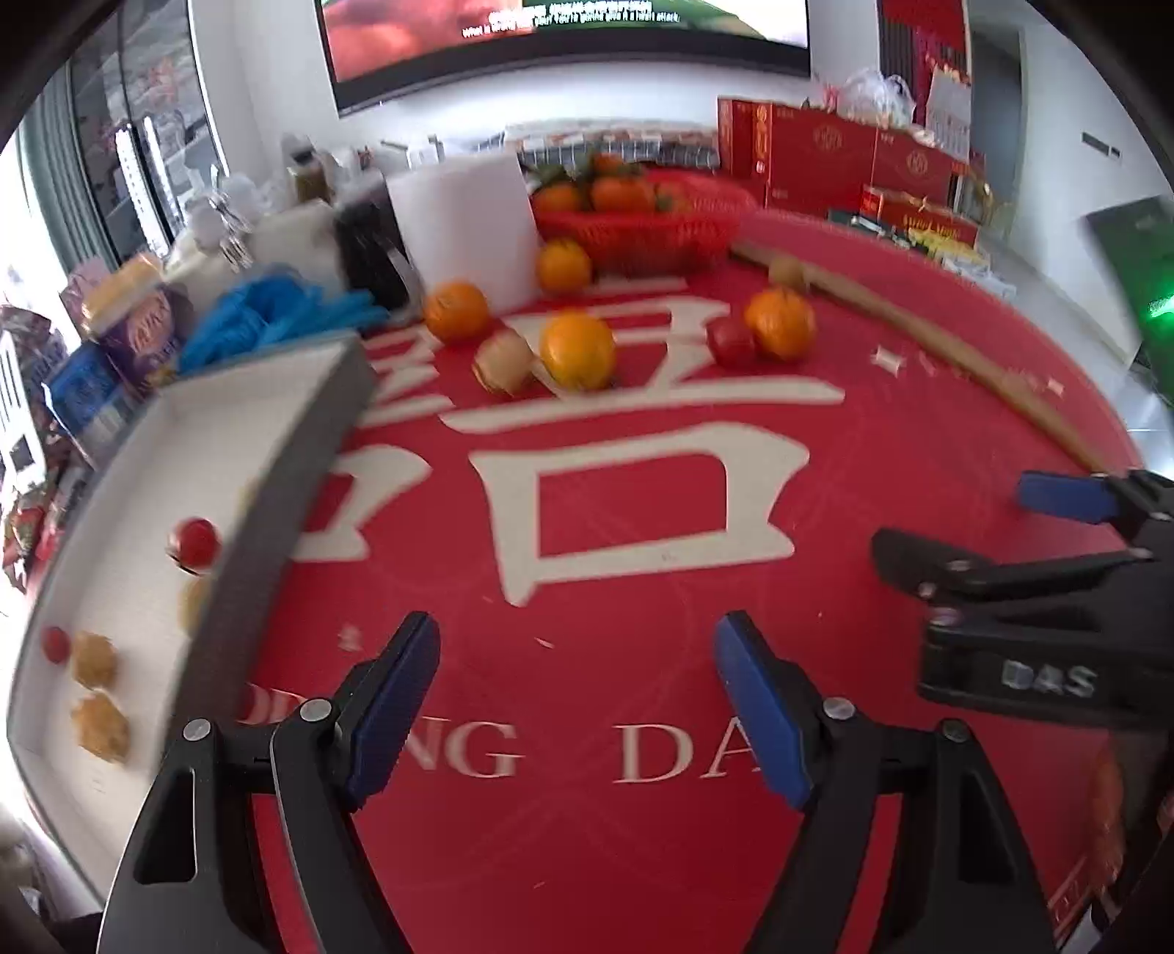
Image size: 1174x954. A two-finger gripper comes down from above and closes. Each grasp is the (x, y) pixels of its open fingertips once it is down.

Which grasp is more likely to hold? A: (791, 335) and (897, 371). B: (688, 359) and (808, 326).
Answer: B

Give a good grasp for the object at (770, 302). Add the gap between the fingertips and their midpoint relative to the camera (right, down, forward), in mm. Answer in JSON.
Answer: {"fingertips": [[733, 313], [797, 380]], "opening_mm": 65, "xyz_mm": [92, -79, 202]}

